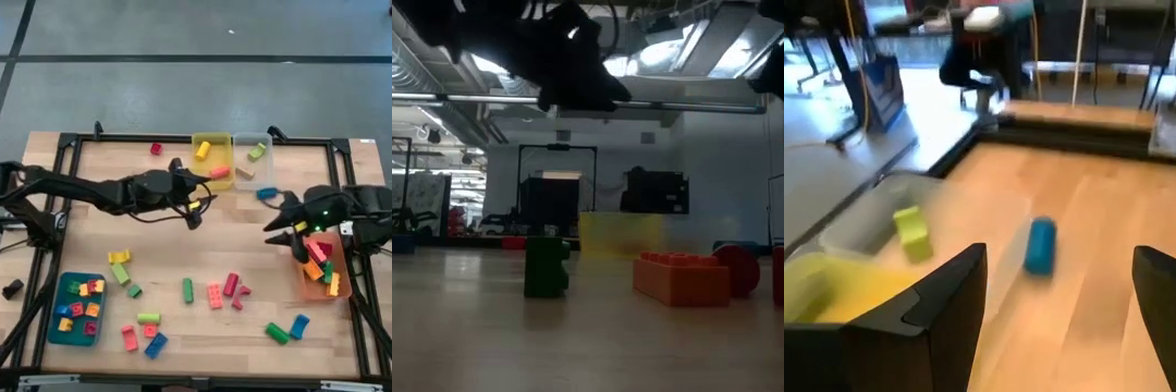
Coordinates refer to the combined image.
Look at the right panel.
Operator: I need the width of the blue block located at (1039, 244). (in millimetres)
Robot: roughly 30 millimetres
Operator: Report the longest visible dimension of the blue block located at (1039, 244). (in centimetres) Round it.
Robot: roughly 7 centimetres
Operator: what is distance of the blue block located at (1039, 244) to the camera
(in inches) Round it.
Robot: roughly 14 inches
